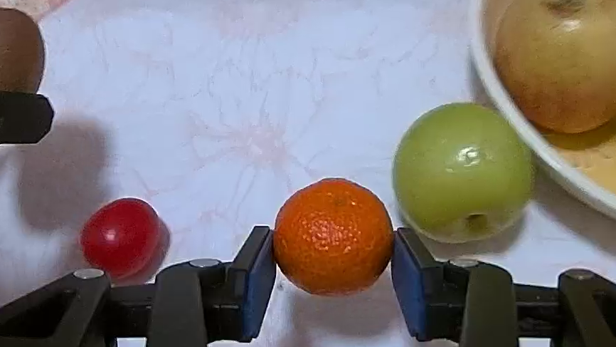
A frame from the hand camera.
If two balls were rolled at equal speed straight from the camera, one to the small orange at pixel [331, 229] and one to the red cherry tomato at pixel [122, 233], which object would be hit later, the red cherry tomato at pixel [122, 233] or the small orange at pixel [331, 229]? The red cherry tomato.
Split the photo with one vertical cut so the green apple at pixel [462, 165] and the small orange at pixel [331, 229] land in different parts: is the green apple at pixel [462, 165] in the right or left part? Right.
To bring the red cherry tomato at pixel [122, 233] to the middle of the view, should the image content be dragged right or left? Right.
If someone meant to list the green apple at pixel [462, 165] and the red cherry tomato at pixel [122, 233] from left to right but mistakenly went right to left, which would they name first, the green apple at pixel [462, 165] or the red cherry tomato at pixel [122, 233]? The green apple.
